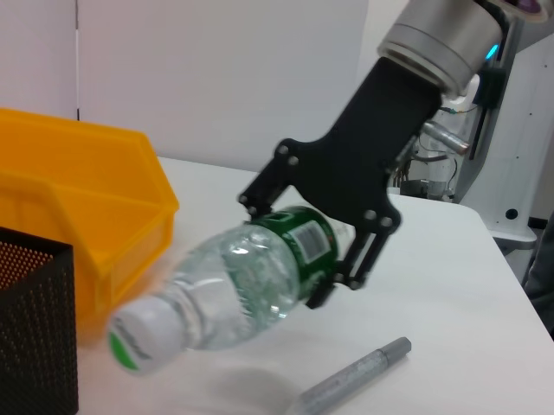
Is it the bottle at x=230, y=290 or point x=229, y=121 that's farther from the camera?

point x=229, y=121

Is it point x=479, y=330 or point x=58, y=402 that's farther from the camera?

point x=479, y=330

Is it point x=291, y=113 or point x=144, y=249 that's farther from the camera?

point x=291, y=113

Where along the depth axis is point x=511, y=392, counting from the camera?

0.380 m

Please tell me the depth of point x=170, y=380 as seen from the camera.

0.348 m

